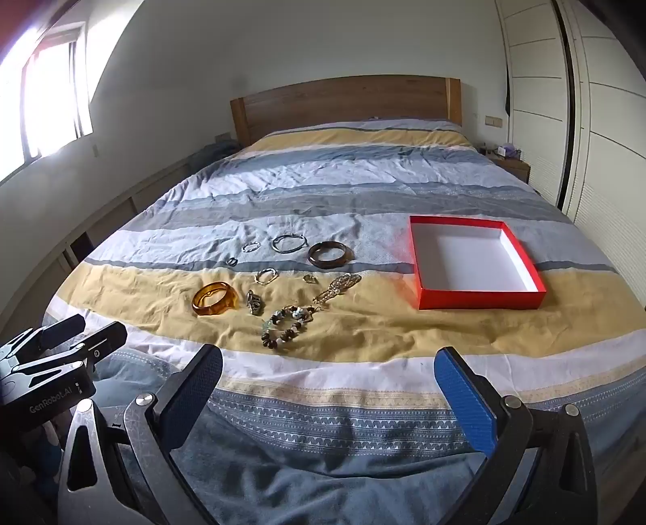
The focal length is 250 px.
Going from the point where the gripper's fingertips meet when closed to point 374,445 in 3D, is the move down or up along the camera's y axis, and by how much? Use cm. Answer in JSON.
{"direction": "down", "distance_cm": 12.4}

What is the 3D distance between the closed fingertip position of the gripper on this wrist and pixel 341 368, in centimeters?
15.5

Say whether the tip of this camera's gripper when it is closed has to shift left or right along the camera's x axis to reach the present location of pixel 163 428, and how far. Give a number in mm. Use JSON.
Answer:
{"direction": "left", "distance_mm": 52}

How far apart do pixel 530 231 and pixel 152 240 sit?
3.352 ft

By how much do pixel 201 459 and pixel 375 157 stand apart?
1152 mm

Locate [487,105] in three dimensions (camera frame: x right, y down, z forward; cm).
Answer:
(129.8, -139.0, 136.7)

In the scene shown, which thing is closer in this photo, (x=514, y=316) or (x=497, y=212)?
(x=514, y=316)

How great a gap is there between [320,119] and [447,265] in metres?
1.77

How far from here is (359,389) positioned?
0.24 m

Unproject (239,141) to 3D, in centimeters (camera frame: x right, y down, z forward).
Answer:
(-78.7, -117.4, 186.6)

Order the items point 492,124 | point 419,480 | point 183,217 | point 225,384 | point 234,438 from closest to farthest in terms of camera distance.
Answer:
point 419,480, point 234,438, point 225,384, point 183,217, point 492,124

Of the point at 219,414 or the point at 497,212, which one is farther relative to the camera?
the point at 497,212

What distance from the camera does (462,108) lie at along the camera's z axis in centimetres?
144.5

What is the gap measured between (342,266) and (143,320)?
0.39 metres

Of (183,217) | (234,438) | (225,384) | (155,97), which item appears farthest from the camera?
(155,97)

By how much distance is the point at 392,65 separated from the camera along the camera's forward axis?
133.0cm

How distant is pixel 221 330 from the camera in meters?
0.33

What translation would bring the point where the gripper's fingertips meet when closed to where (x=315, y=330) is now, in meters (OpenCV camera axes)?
(-0.019, 0.034, 0.187)

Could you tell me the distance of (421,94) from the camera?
4.644 ft

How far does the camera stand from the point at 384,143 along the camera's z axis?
127.6 cm

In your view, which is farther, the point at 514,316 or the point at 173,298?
the point at 173,298

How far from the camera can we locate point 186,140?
170.4 cm

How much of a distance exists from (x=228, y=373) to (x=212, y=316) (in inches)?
4.80

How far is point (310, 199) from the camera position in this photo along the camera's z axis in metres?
0.68

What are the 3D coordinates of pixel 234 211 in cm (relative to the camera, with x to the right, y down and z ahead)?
(-28.5, -19.4, 69.6)

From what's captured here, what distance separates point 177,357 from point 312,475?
0.24 m

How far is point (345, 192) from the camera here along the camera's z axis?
688mm
